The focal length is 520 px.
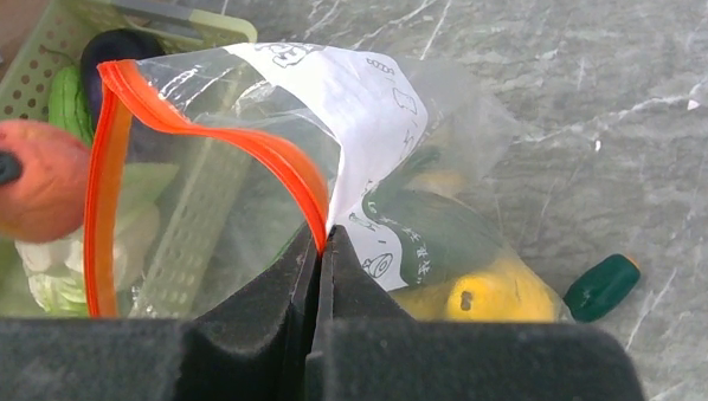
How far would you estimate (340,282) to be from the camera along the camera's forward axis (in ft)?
0.322

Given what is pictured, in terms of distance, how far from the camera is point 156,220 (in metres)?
0.388

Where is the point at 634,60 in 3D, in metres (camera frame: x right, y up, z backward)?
(0.217, 0.108, -0.394)

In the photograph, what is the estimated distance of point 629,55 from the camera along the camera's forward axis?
1.302ft

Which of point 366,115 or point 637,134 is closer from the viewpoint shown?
point 366,115

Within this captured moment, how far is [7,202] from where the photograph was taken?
244mm

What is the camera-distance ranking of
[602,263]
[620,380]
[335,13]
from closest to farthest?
[620,380] → [602,263] → [335,13]

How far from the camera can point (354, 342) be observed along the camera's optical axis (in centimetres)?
3.3

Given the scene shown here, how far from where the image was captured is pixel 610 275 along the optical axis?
0.341 meters

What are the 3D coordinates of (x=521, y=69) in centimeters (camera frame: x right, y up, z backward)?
(13.5, 10.6, -41.1)

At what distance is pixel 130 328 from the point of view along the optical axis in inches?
1.32

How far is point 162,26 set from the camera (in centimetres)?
41.0

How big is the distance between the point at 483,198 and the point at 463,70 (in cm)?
11.0

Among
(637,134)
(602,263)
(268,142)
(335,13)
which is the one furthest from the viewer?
(335,13)

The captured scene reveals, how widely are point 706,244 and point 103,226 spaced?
37.1 centimetres

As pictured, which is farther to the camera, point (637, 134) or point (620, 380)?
point (637, 134)

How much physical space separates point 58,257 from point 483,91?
1.116 feet

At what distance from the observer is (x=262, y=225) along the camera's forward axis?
0.420 m

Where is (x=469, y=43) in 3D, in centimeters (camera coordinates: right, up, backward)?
(9.7, 13.2, -42.6)

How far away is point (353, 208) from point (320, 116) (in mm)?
29

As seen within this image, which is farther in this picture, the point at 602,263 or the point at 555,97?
the point at 555,97

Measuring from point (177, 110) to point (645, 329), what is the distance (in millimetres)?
331

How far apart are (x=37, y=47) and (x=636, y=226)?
49.6 cm
